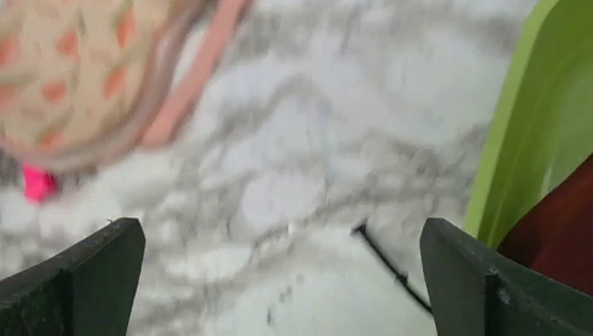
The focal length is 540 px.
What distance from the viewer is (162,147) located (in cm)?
44.6

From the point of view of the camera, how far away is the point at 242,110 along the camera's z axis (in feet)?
1.391

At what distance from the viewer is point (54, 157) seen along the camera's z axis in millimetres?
453

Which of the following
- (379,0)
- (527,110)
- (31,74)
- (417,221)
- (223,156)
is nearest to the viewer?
(527,110)

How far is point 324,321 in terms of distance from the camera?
1.216 feet

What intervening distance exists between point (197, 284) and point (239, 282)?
3.6 cm

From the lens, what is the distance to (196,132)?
43.7 cm

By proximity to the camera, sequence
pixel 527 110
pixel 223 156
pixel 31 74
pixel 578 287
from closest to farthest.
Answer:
pixel 578 287 → pixel 527 110 → pixel 223 156 → pixel 31 74

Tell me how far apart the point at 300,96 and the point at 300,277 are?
0.438 feet

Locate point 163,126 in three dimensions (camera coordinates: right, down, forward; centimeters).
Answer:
(-10.8, -3.4, 43.7)

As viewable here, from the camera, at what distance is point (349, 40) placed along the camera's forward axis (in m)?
0.398

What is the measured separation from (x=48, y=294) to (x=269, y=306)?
0.999ft

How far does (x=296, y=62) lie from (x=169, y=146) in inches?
4.98

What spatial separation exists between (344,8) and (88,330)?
1.117ft

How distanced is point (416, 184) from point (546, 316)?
0.943ft

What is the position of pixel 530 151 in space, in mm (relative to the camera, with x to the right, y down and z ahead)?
(141, -10, 318)

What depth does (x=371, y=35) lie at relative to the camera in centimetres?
39.2

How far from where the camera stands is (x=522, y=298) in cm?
8.7

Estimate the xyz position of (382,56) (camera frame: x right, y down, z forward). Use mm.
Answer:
(63, -81, 385)

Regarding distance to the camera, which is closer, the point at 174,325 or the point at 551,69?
the point at 551,69

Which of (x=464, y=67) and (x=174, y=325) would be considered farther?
(x=174, y=325)

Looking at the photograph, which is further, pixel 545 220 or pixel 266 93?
pixel 266 93

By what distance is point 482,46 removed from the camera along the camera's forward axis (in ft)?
1.178
